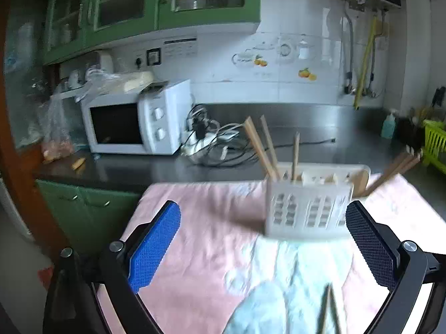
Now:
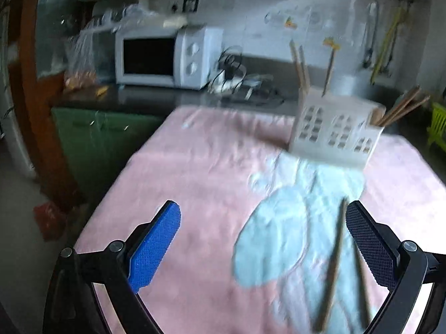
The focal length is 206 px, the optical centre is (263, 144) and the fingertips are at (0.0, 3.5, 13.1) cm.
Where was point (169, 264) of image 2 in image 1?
out of view
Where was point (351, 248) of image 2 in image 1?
out of view
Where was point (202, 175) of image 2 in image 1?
[177, 281]
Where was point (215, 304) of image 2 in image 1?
out of view
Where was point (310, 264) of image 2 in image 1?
out of view
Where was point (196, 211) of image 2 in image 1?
[175, 323]
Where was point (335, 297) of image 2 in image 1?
out of view
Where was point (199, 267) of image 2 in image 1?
out of view
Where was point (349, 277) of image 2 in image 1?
out of view
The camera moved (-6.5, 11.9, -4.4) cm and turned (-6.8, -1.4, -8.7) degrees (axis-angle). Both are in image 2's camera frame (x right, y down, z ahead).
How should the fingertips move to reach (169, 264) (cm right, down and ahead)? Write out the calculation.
Same point in image 1: out of view, so can't triangulate
Depth by eye ≈ 19.5 cm
Right of the camera ≈ -11.1 cm
Down from the camera ≈ 14.3 cm
From the fingertips = (right, down, depth) − fingertips = (-11.1, 14.3, 19.5) − (0.0, 3.5, 13.1) = (-11.1, 10.8, 6.4) cm
Would closing now pinch that exact spot? no
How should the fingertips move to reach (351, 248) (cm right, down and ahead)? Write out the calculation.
Same point in image 1: out of view, so can't triangulate
Depth by eye ≈ 25.1 cm
Right of the camera ≈ 12.7 cm
Down from the camera ≈ 15.2 cm
From the fingertips = (right, down, depth) − fingertips = (12.7, 15.2, 25.1) − (0.0, 3.5, 13.1) = (12.7, 11.7, 12.0) cm
Would closing now pinch that exact spot? no
